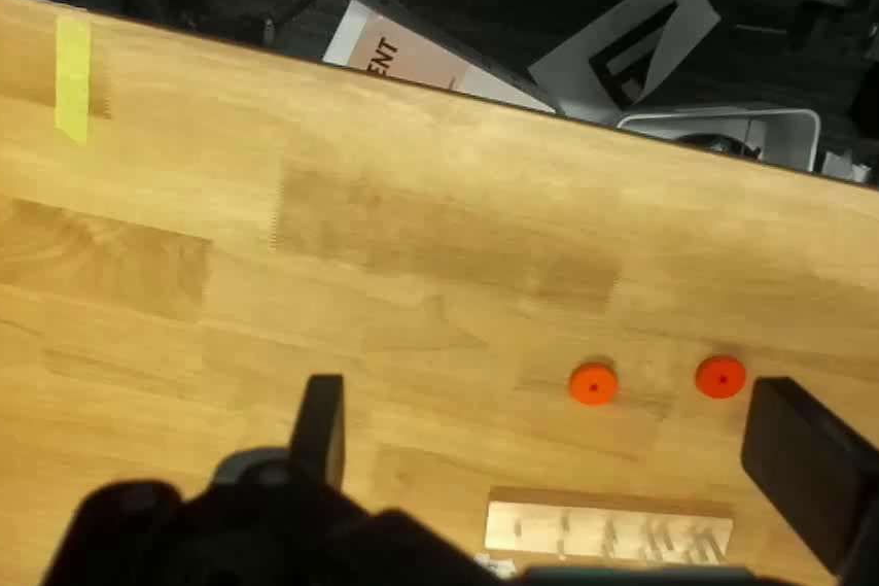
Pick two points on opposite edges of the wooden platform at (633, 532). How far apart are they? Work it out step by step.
Actual size ~ 21.8 cm
Endpoints: (484, 525), (730, 538)
Size in pixels = sqrt((730 - 484)**2 + (538 - 525)**2) = 246 px
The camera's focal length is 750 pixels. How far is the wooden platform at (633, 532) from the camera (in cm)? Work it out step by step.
Depth = focal length * actual size / size in pixels = 750 * 21.8 / 246 = 66.5 cm
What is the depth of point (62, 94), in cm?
56.3
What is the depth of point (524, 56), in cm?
124.5
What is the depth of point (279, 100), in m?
0.555
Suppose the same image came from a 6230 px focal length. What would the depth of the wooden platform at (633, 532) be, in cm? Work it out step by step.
Depth = focal length * actual size / size in pixels = 6230 * 21.8 / 246 = 552.1 cm
